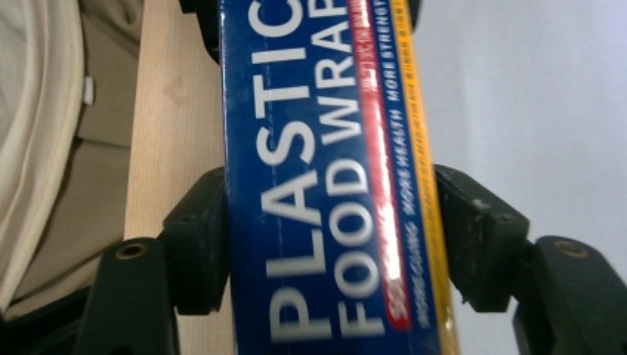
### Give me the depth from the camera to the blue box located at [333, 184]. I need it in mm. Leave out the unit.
82

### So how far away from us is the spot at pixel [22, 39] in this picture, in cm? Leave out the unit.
18.4

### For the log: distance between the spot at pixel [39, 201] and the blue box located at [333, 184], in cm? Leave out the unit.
18.1

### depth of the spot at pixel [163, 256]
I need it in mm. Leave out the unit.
62

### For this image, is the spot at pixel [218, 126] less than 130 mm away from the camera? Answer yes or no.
no

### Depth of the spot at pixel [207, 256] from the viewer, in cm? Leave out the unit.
6.7

